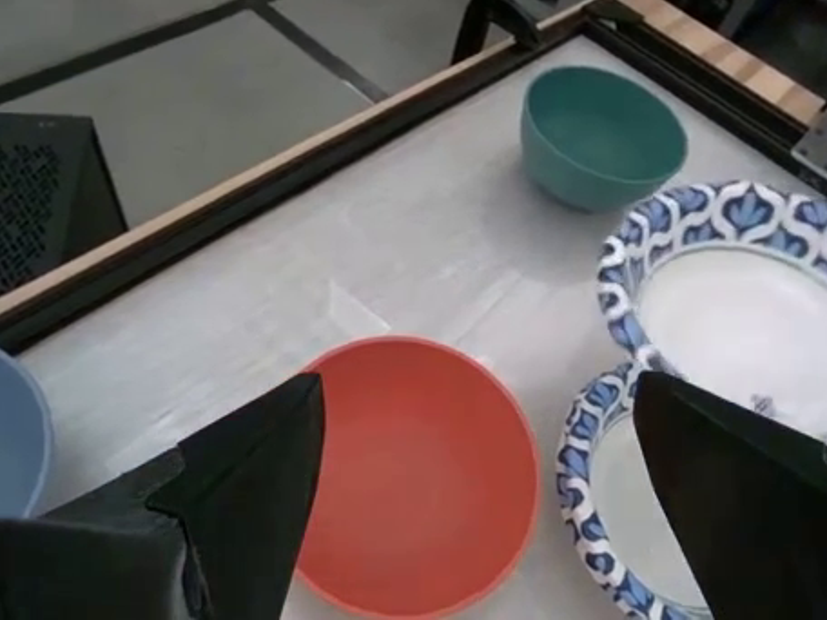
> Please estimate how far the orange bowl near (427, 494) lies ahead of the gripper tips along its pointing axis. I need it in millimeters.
208
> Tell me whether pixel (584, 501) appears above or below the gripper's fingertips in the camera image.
below
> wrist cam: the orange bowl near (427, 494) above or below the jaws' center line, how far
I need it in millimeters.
186 down
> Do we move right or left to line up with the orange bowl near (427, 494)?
left
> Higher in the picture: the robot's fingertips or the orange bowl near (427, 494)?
the robot's fingertips
